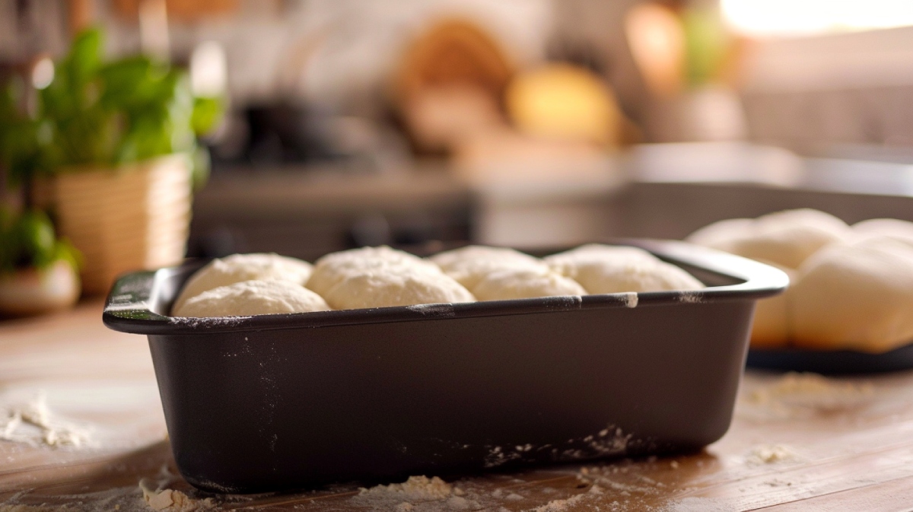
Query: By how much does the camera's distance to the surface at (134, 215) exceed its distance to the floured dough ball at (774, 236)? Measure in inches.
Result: Around 4.1 inches
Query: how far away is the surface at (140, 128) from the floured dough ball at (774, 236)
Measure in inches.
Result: Around 15.4 inches
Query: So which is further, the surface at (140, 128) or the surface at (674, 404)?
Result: The surface at (140, 128)
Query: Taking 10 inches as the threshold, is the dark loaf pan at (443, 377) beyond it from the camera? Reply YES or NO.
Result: YES
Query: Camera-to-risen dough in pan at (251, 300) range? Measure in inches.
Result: Around 19.1 inches
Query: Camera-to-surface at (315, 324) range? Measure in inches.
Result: Around 17.5 inches
